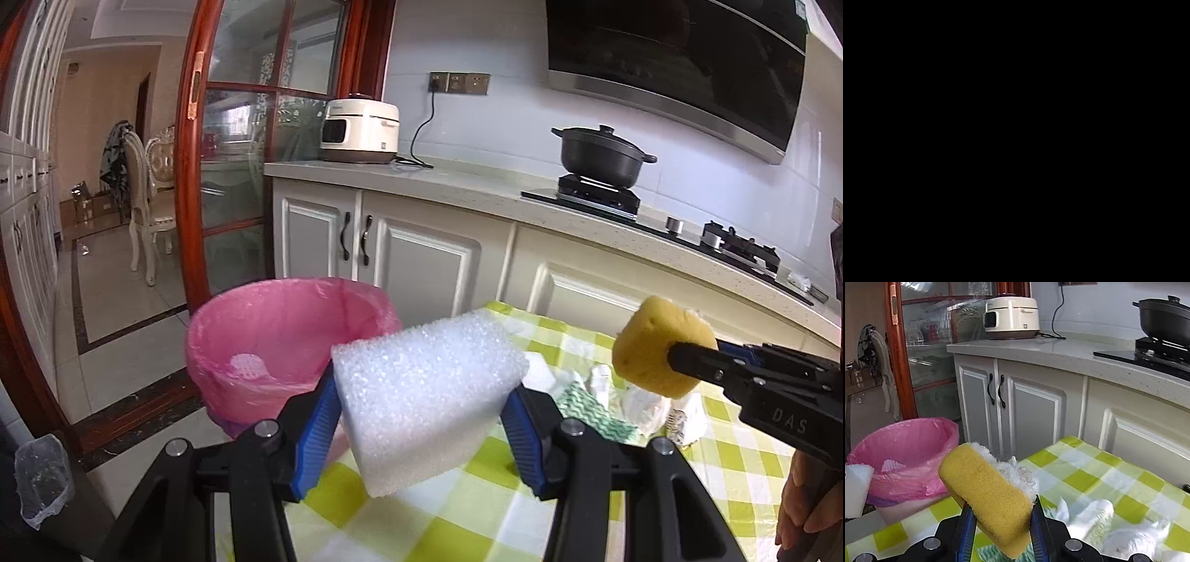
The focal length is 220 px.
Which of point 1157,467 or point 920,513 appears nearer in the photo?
point 920,513

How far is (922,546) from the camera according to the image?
67 millimetres

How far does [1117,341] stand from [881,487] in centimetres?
107.6

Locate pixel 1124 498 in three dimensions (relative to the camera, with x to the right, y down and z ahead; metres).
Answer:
(0.198, 0.133, 0.360)

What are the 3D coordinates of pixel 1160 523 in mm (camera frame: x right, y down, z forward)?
(233, 153, 279)

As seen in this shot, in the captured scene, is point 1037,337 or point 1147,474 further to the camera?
point 1037,337

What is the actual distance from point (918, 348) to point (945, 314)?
254mm

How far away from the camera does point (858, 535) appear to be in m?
0.869

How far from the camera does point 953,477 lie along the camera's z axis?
0.378 ft

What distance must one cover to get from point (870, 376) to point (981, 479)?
5479 mm

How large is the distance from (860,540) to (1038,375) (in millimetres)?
609

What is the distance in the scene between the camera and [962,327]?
4.033ft

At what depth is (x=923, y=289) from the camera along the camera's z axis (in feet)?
3.247

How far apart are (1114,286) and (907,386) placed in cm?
116.4

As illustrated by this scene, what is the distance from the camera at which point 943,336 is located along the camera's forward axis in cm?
117.2

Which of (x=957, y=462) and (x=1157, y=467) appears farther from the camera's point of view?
(x=1157, y=467)

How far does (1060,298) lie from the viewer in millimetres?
1129

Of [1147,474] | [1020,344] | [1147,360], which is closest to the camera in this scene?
[1147,474]

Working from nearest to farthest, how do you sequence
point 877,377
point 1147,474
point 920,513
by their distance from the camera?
point 920,513 → point 1147,474 → point 877,377

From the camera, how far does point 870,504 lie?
3.559ft

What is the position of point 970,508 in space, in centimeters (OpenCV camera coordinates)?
(-2.3, 4.3, 10.4)

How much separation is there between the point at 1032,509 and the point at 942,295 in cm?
129.9

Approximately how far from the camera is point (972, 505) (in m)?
0.106
